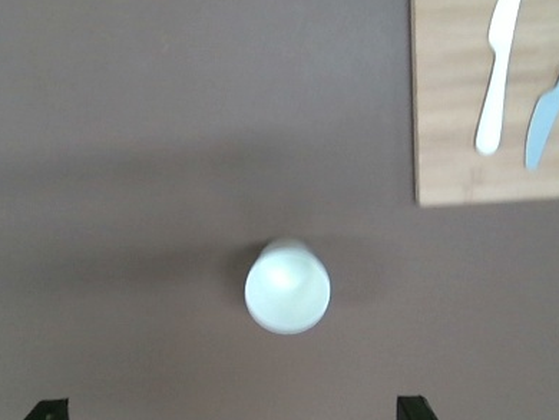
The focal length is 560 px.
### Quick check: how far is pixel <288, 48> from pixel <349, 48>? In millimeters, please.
roughly 58 mm

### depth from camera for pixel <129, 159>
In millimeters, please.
roughly 558 mm

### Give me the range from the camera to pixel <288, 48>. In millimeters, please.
roughly 538 mm

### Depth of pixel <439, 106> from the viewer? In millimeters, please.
roughly 538 mm

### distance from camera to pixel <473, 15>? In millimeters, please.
roughly 521 mm

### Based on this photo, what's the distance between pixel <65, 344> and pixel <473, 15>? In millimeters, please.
roughly 537 mm

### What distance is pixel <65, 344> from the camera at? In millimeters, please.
roughly 600 mm

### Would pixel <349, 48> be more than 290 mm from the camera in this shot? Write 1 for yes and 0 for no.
1

